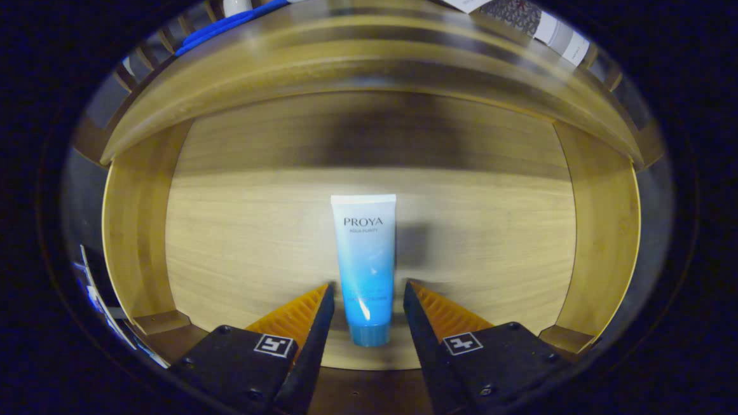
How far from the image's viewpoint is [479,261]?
0.14 m

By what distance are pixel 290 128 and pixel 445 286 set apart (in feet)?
0.63

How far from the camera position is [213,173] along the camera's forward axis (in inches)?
5.95

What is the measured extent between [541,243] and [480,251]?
7.5 centimetres

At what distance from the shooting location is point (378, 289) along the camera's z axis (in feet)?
0.37

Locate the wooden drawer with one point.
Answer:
(142,229)

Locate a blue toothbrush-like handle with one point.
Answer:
[230, 23]

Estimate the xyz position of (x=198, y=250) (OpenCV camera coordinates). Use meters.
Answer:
(-0.174, 0.050, 0.149)

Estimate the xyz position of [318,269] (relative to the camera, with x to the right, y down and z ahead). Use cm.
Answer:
(-3.8, 5.4, 14.5)

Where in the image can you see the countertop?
(364, 23)

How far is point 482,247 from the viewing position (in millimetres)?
140

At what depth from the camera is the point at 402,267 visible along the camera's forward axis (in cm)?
14.3

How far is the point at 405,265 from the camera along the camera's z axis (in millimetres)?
143

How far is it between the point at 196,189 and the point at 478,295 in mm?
289

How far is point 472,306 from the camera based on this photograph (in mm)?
138

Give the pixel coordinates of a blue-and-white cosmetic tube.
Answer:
(364,254)

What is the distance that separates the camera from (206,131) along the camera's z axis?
6.03 inches
